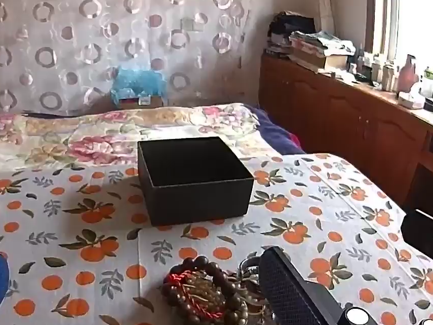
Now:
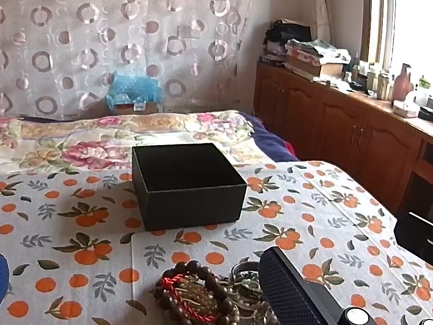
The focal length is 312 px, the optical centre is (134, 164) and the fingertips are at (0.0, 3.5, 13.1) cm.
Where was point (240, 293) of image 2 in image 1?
[248, 288]
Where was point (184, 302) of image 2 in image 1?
[191, 299]
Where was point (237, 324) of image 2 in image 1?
[245, 320]
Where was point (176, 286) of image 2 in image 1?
[183, 282]
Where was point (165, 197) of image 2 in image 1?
[172, 192]
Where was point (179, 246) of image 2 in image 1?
[186, 241]
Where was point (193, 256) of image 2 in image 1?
[201, 251]
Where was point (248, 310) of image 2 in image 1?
[257, 305]
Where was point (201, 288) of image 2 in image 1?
[209, 284]
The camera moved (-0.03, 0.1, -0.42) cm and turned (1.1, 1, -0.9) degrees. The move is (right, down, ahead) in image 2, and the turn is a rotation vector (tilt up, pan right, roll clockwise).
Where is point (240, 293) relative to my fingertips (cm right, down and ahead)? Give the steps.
Match in image 1: (248, 288)
Lens distortion: too large to triangulate
Depth by eye: about 26.8 cm
Right of the camera: about 10.1 cm
Down from the camera: about 12.3 cm
Offset = (right, down, depth) - fingertips = (10.1, 12.3, 26.8) - (0.0, 3.5, 13.1) = (10.1, 8.8, 13.7) cm
Between the fingers? no
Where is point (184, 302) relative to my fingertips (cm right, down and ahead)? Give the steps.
Match in image 1: (191, 299)
Lens distortion: too large to triangulate
Depth by eye: about 25.5 cm
Right of the camera: about 4.4 cm
Down from the camera: about 12.2 cm
Offset = (right, down, depth) - fingertips = (4.4, 12.2, 25.5) - (0.0, 3.5, 13.1) = (4.4, 8.7, 12.4) cm
Between the fingers? no
